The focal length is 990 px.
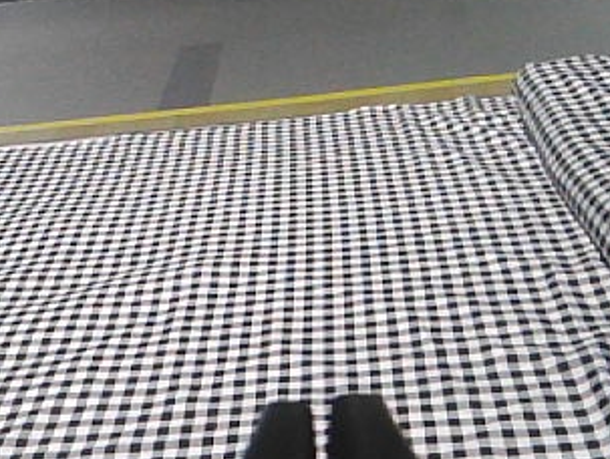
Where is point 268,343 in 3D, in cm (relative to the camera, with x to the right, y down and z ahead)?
(-3.5, 11.0, 96.3)

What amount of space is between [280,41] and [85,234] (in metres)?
2.458

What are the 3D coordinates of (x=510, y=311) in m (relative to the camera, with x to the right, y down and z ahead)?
(0.196, 0.078, 0.956)

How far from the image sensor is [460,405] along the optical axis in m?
0.839

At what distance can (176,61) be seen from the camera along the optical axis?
11.625 feet

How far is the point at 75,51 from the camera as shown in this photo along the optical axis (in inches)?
150.61

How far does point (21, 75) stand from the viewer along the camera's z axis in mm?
3636

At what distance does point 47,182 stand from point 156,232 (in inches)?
10.93

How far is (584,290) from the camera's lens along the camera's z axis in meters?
0.969

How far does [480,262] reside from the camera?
1.047 meters

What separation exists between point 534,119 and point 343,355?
0.516 metres

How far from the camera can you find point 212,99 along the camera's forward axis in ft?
10.269

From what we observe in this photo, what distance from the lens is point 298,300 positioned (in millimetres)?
1022

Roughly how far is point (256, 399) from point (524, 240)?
0.364 m

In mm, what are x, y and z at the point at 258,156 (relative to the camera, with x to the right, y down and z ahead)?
(-65, -102, 1389)

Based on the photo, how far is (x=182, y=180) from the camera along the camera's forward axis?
1343 mm

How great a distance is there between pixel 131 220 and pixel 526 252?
1.615 feet

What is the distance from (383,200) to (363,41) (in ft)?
7.723
